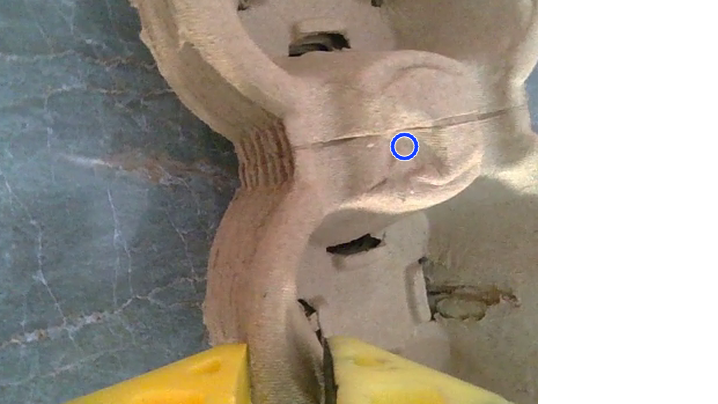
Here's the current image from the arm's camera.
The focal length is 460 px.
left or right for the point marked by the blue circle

Right

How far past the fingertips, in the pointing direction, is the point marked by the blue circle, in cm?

Roughly 2.1 cm

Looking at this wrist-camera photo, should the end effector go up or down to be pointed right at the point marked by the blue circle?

Up

